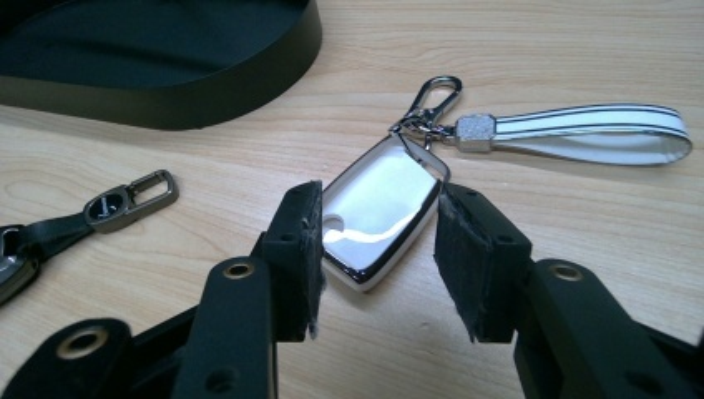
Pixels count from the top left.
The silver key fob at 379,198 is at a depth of 14.7 cm.
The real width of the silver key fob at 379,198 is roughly 4.1 cm.
